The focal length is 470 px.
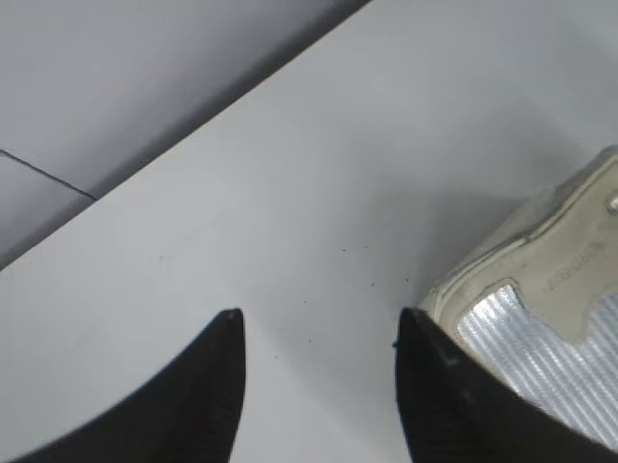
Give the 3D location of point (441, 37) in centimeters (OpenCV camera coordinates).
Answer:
(12.9, -17.4, 46.5)

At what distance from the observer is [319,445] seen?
0.398 meters

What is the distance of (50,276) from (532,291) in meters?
0.422

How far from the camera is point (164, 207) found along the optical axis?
1.520 ft

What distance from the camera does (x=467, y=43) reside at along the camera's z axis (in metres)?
0.460

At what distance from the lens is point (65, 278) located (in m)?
0.460

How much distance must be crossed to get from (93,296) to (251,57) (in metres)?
0.295

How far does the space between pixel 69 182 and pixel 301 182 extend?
23.5 centimetres

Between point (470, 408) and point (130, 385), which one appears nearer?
point (470, 408)

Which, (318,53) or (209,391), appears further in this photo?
(318,53)

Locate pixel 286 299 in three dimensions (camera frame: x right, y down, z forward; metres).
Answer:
(-0.021, 0.076, 0.428)

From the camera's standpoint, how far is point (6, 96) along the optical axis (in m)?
0.355

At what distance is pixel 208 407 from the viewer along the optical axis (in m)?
0.086

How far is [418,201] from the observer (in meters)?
0.432

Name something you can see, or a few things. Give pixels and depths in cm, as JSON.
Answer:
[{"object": "bag", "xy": [550, 300], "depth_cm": 27.0}]

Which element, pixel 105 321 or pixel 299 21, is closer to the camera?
pixel 105 321

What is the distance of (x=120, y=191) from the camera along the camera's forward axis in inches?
18.67

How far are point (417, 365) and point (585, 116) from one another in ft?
1.374
